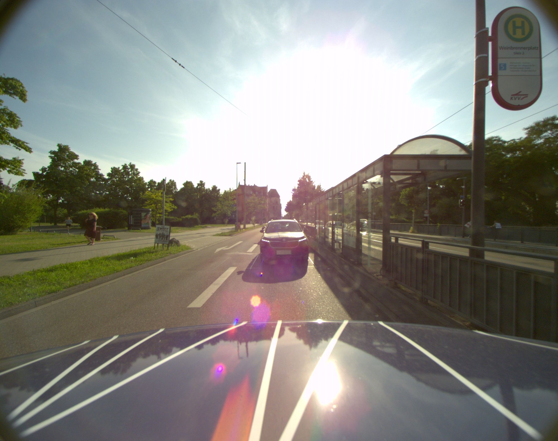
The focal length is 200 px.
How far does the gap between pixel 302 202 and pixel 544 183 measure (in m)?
26.4

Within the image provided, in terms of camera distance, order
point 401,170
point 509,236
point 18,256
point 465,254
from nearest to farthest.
point 401,170, point 18,256, point 465,254, point 509,236

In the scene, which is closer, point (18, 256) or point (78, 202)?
point (18, 256)

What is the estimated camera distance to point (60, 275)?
17.9 feet

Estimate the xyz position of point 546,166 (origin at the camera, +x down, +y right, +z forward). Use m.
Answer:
(-5.03, 24.17, 17.76)

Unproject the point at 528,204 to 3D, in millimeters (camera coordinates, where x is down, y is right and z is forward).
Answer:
(-2000, 27471, 21671)

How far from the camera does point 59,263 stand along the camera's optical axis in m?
6.88

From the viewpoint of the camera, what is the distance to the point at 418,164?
3.91 metres

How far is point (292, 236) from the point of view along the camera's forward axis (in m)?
7.42

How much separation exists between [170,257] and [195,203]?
49858mm

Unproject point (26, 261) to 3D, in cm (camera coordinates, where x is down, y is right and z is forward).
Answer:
(139, -903, 697)

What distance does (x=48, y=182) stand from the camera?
32006 mm

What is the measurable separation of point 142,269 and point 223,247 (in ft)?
19.2

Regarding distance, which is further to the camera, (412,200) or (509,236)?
(412,200)

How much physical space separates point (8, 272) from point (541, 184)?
38.3 meters

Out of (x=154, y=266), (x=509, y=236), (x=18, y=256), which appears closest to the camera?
(x=154, y=266)

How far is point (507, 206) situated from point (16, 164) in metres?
38.1

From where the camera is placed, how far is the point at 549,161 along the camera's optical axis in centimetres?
1777

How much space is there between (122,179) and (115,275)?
46806 mm

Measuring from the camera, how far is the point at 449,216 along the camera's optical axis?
82.2ft

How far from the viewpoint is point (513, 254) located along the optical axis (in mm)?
9303

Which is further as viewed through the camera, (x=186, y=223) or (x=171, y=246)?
(x=186, y=223)

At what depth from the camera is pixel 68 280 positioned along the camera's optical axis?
5207 millimetres
